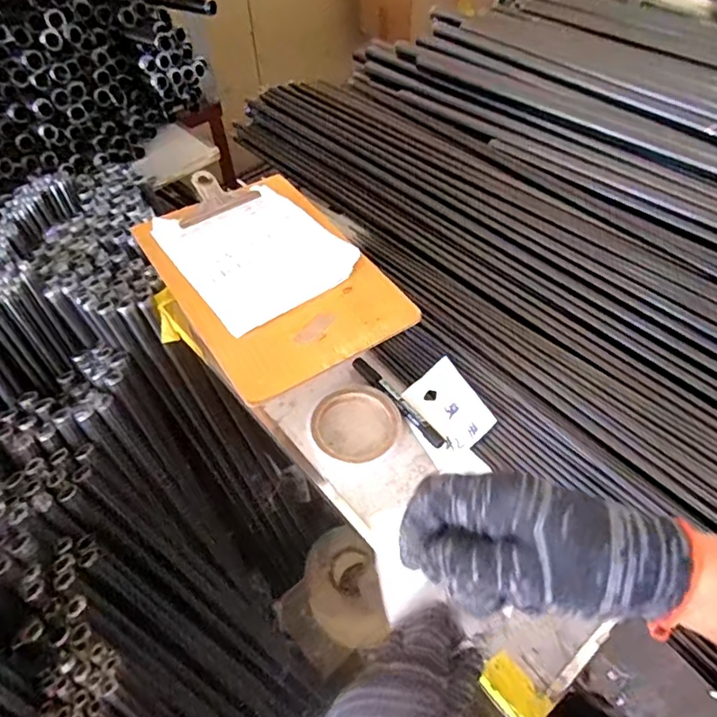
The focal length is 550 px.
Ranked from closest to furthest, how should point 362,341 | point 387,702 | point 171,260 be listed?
point 387,702 → point 362,341 → point 171,260

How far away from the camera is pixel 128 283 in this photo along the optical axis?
70.2 centimetres

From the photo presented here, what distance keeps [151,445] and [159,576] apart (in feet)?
0.553

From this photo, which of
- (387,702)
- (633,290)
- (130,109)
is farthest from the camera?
(130,109)

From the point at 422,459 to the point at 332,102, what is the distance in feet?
2.143

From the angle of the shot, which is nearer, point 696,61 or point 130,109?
point 130,109

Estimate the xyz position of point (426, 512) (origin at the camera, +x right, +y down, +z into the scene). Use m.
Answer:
(0.037, 0.083, 0.296)

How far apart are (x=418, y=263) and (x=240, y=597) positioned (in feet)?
1.938

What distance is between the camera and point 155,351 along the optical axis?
2.363ft

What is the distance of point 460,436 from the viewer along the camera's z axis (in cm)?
57.1

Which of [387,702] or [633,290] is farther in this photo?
[633,290]

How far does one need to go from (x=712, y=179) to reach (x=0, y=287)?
0.938 m

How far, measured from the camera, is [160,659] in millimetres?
625

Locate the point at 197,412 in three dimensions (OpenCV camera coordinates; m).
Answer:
(-0.239, 0.080, 0.812)

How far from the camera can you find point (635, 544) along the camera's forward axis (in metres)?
0.261

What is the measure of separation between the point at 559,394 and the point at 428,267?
24.2cm

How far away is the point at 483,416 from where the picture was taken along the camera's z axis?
1.860 ft

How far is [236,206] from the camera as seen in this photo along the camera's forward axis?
63.7cm

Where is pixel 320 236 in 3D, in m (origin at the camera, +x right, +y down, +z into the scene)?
(-0.041, -0.132, 0.595)

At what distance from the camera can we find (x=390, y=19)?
6.667 ft

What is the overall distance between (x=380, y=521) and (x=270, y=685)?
685mm

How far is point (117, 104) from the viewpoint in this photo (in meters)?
0.830
